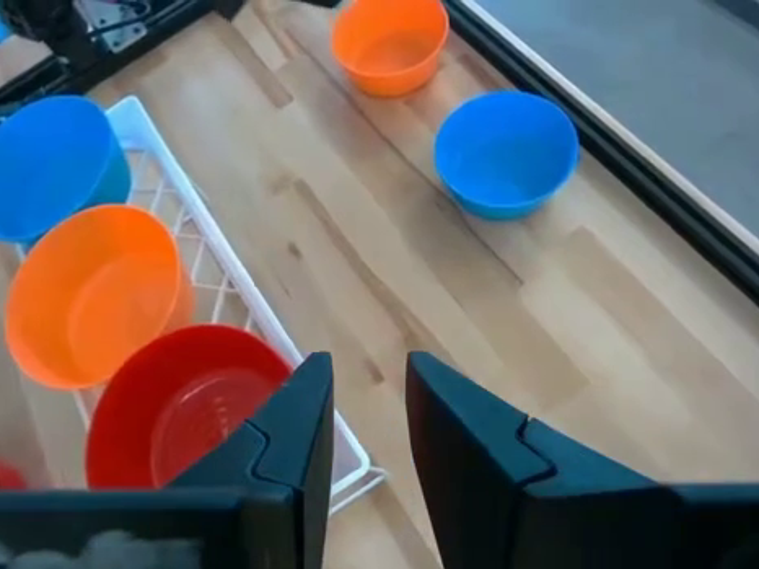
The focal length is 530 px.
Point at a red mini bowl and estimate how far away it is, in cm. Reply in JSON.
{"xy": [196, 382], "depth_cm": 31.5}
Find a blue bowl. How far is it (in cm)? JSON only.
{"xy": [507, 137], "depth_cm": 49.4}
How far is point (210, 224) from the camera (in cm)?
36.3
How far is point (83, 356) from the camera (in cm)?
34.6
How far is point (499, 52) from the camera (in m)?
0.54
